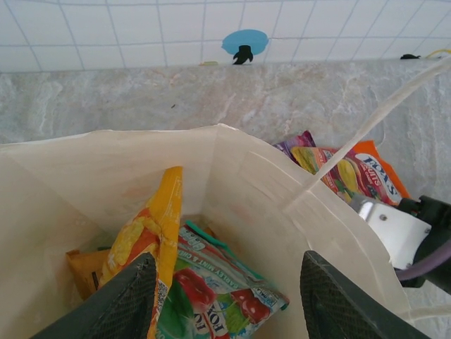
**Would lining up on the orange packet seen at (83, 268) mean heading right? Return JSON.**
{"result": false}

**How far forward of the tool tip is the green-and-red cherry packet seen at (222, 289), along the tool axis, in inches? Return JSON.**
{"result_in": 3.3}

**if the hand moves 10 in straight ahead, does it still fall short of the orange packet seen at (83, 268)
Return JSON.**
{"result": false}

